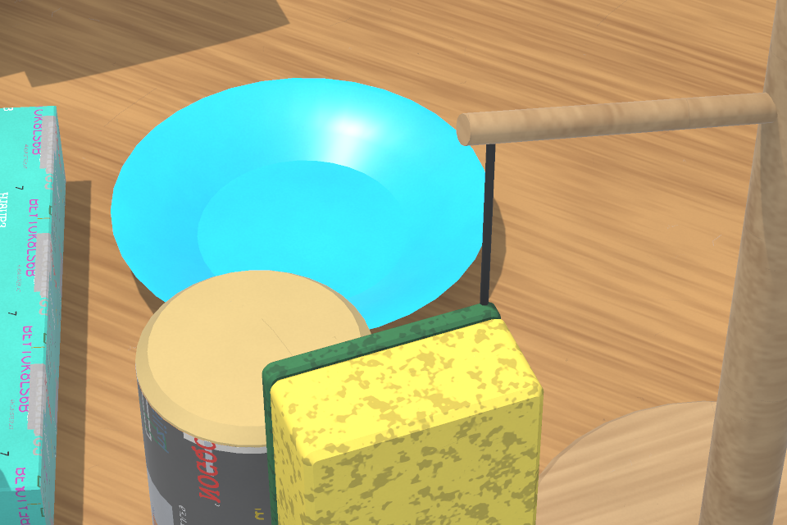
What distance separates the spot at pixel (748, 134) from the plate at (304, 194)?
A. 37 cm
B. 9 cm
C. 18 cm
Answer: C. 18 cm
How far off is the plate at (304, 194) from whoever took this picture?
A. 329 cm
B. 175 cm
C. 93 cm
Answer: C. 93 cm
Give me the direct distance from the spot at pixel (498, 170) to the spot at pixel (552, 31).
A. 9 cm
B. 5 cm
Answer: A. 9 cm
